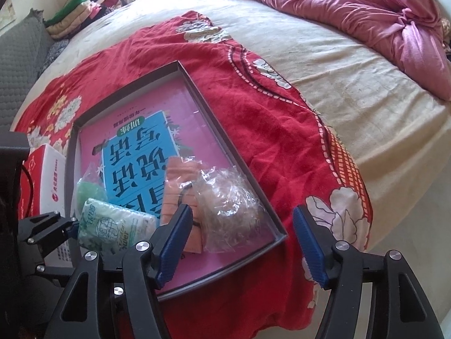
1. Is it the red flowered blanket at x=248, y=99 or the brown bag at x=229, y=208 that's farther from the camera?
red flowered blanket
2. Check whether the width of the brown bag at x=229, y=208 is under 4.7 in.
Yes.
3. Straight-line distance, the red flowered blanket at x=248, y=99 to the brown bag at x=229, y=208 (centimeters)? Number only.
16
